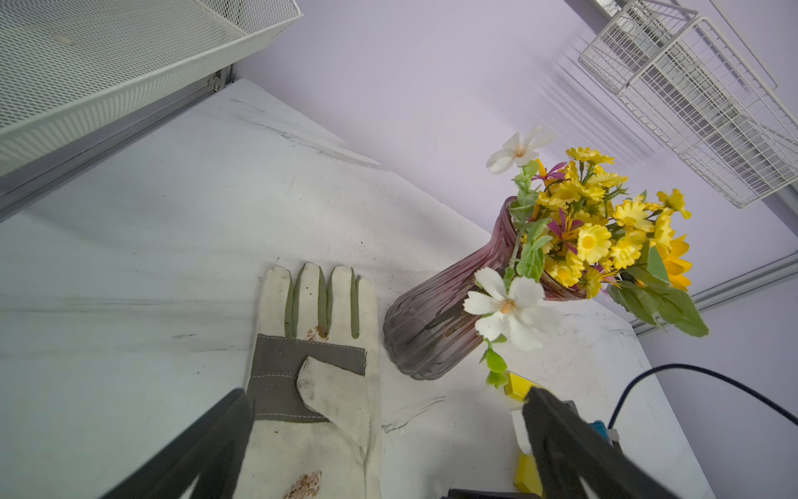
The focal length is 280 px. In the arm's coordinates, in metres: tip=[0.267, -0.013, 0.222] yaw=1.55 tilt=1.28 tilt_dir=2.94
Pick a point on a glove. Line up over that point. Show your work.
Glove: pixel (311, 389)
Spot straight below the gripper: (264, 478)
Error right in the picture ~ 0.024 m
Error up in the picture ~ 0.066 m
Picture right, in the arm's axes = (cos(yaw), sin(yaw)) = (cos(1.55), sin(1.55)) = (0.021, 1.000)
Picture up, in the arm's axes = (-sin(yaw), cos(yaw)) = (-1.000, 0.021)
Move = error right * picture right + error up * picture up = 0.024 * (0.021, 1.000) + 0.066 * (-1.000, 0.021) = (-0.065, 0.025) m
New position = tip + move = (0.267, -0.013) + (-0.065, 0.025) = (0.202, 0.012) m
Distance to move = sqrt((-0.065)**2 + 0.025**2) = 0.070 m
Already lined up (within 0.02 m)? 0.070 >= 0.02, so no
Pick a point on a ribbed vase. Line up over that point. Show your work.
Ribbed vase: pixel (437, 328)
Spot straight below the gripper: (264, 478)
Error right in the picture ~ 0.126 m
Error up in the picture ~ 0.118 m
Picture right, in the arm's axes = (cos(yaw), sin(yaw)) = (cos(1.55), sin(1.55)) = (0.021, 1.000)
Picture up, in the arm's axes = (-sin(yaw), cos(yaw)) = (-1.000, 0.021)
Move = error right * picture right + error up * picture up = 0.126 * (0.021, 1.000) + 0.118 * (-1.000, 0.021) = (-0.115, 0.128) m
New position = tip + move = (0.267, -0.013) + (-0.115, 0.128) = (0.152, 0.115) m
Distance to move = sqrt((-0.115)**2 + 0.128**2) = 0.172 m
Already lined up (within 0.02 m)? 0.172 >= 0.02, so no
